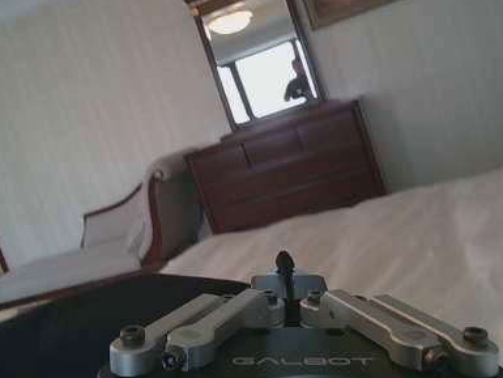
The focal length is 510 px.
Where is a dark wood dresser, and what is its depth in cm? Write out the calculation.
Position in the image: (306, 162)
Edges: (200, 197), (370, 143)
Span in pixels = √((370 − 200)² + (197 − 143)²) = 178 px
Real span ≈ 114.7 cm
Depth = focal length × real span / span in pixels = 510 × 114.7 / 178 = 328.6 cm
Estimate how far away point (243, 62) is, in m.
3.615
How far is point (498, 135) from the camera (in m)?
3.333
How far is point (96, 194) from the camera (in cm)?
410.2
